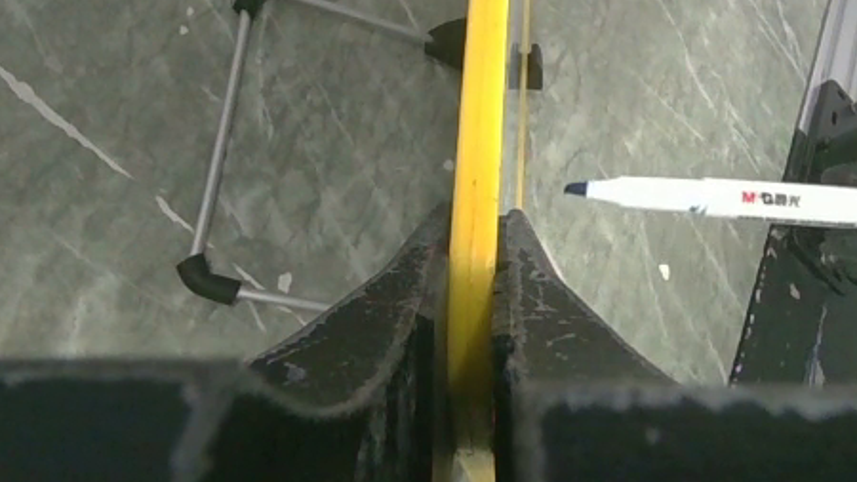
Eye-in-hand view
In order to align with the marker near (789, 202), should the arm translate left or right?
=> Right, I think.
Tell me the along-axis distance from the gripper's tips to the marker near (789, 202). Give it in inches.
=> Close to 1.3 in.
